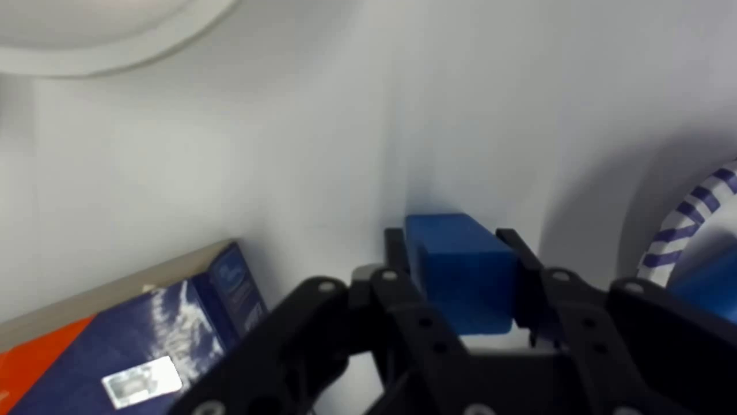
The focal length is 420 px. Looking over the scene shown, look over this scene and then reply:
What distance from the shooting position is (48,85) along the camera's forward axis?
0.592 feet

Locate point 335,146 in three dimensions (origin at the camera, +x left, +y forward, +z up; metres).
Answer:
(0.017, 0.194, 0.029)

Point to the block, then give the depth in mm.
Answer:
[467,276], 146 mm

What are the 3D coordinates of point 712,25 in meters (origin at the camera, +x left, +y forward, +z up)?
(-0.155, 0.193, 0.084)

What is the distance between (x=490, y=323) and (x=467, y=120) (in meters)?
0.09

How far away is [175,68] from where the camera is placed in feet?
0.60

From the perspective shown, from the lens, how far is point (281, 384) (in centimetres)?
8.7

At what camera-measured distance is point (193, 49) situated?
0.596 ft

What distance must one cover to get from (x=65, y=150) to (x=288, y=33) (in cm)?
11.1

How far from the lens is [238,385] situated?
8.4 cm

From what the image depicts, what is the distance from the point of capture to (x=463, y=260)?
5.72 inches

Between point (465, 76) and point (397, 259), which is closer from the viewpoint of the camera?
point (397, 259)

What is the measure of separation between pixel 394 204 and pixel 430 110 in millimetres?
46

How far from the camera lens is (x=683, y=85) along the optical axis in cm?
19.8

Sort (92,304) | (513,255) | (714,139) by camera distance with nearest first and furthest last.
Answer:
1. (513,255)
2. (92,304)
3. (714,139)

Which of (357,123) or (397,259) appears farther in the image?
(357,123)

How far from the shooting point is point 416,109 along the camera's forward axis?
0.19 meters

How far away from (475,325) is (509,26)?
131mm
